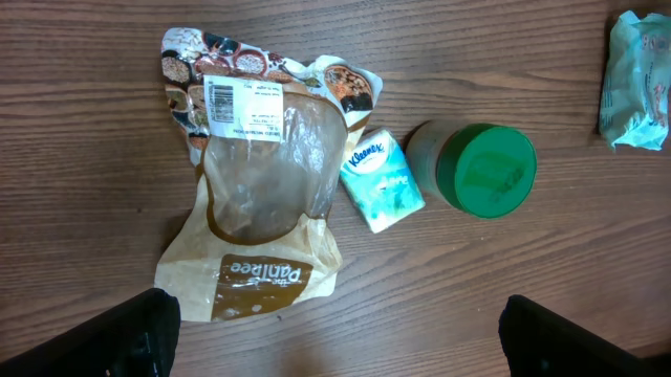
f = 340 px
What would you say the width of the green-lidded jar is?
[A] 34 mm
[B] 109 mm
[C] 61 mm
C
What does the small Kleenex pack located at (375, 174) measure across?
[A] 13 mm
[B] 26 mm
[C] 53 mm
C
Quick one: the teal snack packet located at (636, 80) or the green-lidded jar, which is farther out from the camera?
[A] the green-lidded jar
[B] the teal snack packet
B
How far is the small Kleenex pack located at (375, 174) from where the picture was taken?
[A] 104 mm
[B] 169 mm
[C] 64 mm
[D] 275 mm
D
